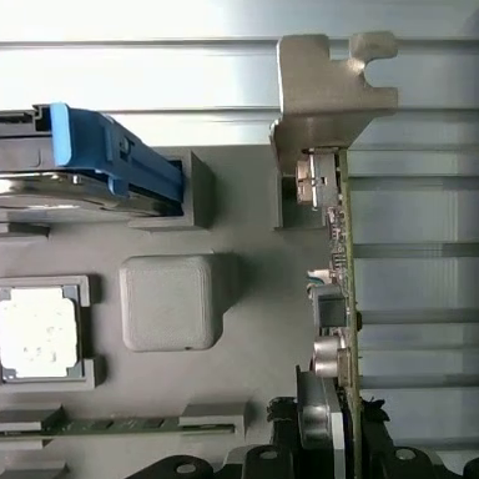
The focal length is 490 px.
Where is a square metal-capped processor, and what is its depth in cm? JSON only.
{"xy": [41, 311], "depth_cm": 26.7}
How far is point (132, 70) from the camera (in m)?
0.281
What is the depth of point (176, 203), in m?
0.237
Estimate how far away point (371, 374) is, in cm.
29.2
